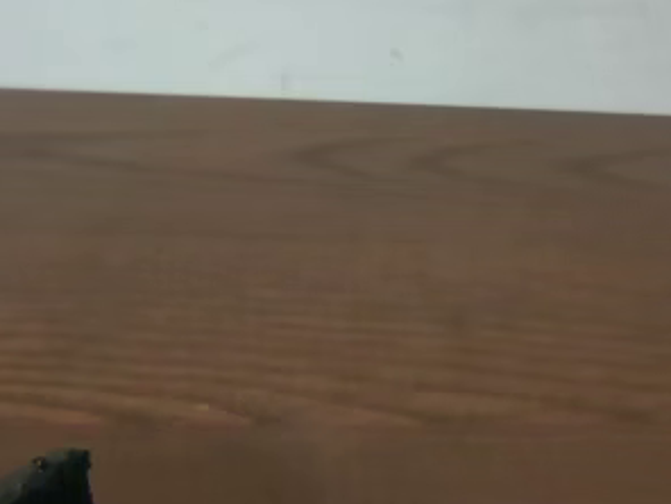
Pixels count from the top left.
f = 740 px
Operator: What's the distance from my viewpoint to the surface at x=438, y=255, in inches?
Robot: about 17.1 inches
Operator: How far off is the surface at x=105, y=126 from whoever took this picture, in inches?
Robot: about 22.6 inches
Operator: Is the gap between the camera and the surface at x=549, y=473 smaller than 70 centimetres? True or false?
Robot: true
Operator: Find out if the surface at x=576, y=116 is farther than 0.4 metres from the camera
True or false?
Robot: true
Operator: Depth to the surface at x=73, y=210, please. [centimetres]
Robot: about 47.6 centimetres
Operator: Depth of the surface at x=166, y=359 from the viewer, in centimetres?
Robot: about 36.5 centimetres
